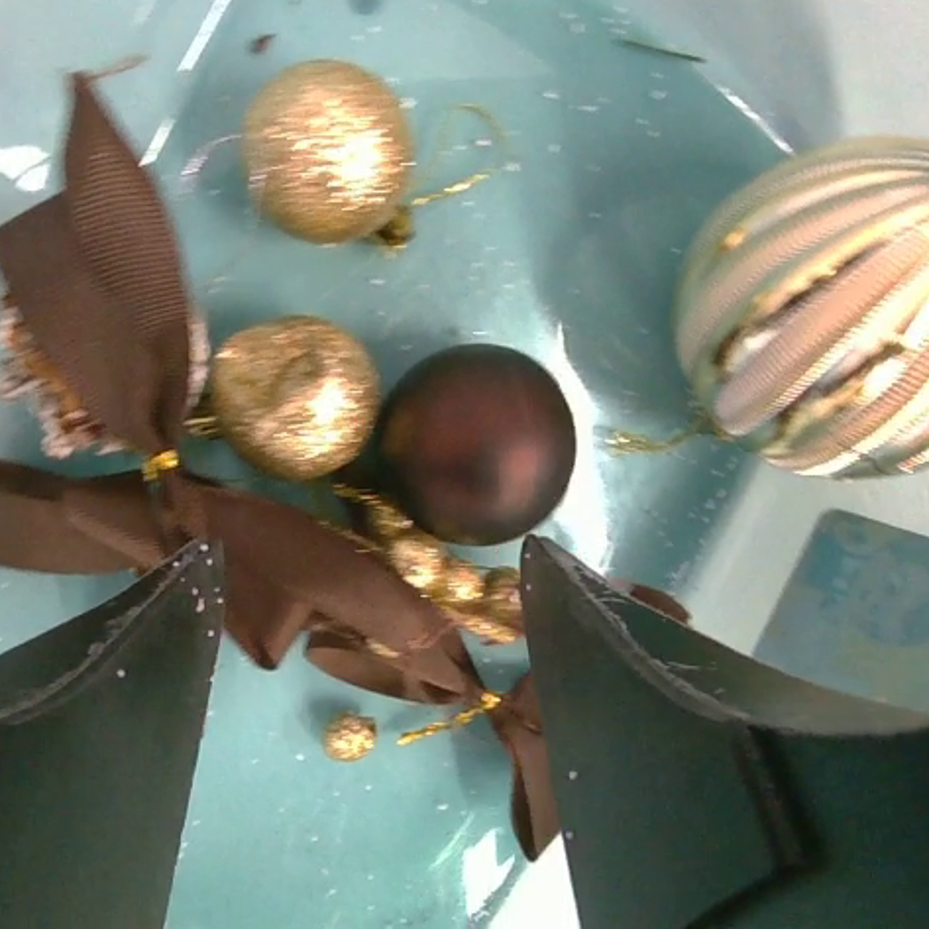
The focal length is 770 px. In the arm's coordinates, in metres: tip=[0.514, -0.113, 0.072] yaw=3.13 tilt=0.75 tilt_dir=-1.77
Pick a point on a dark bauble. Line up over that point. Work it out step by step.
Dark bauble: at (476, 442)
Where the gripper would land: (351, 523)
Gap right in the picture ≈ 0.025 m
Gap up in the picture ≈ 0.019 m
Picture right, in the arm's axes = (cos(yaw), sin(yaw)) = (cos(3.13), sin(3.13)) = (-1.000, 0.012)
Picture up, in the arm's axes = (-sin(yaw), cos(yaw)) = (-0.012, -1.000)
Move = gap right · picture right + gap up · picture up = 0.025 · (-1.000, 0.012) + 0.019 · (-0.012, -1.000) = (-0.025, -0.019) m
New position = tip + move = (0.514, -0.113) + (-0.025, -0.019) = (0.489, -0.132) m
Distance to move = √((-0.025)² + (-0.019)²) = 0.031 m
Lined up before moving (within 0.02 m)? 0.031 ≥ 0.02, so no
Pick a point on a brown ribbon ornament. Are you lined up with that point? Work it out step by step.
Brown ribbon ornament: at (273, 578)
Where the gripper would land: (351, 523)
Gap right in the picture ≈ -0.018 m
Gap up in the picture ≈ -0.010 m
Picture right, in the arm's axes = (cos(yaw), sin(yaw)) = (cos(3.13), sin(3.13)) = (-1.000, 0.012)
Picture up, in the arm's axes = (-sin(yaw), cos(yaw)) = (-0.012, -1.000)
Move = gap right · picture right + gap up · picture up = -0.018 · (-1.000, 0.012) + (-0.010) · (-0.012, -1.000) = (0.018, 0.010) m
New position = tip + move = (0.514, -0.113) + (0.018, 0.010) = (0.532, -0.103) m
Distance to move = √(0.018² + 0.010²) = 0.021 m
Lined up (within 0.02 m)? 0.021 ≥ 0.02, so no
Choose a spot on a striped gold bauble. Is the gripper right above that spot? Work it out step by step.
Striped gold bauble: at (845, 309)
Where the gripper would land: (351, 523)
Gap right in the picture ≈ 0.093 m
Gap up in the picture ≈ 0.047 m
Picture right, in the arm's axes = (cos(yaw), sin(yaw)) = (cos(3.13), sin(3.13)) = (-1.000, 0.012)
Picture up, in the arm's axes = (-sin(yaw), cos(yaw)) = (-0.012, -1.000)
Move = gap right · picture right + gap up · picture up = 0.093 · (-1.000, 0.012) + 0.047 · (-0.012, -1.000) = (-0.094, -0.046) m
New position = tip + move = (0.514, -0.113) + (-0.094, -0.046) = (0.420, -0.159) m
Distance to move = √((-0.094)² + (-0.046)²) = 0.105 m
Lined up (within 0.02 m)? 0.105 ≥ 0.02, so no
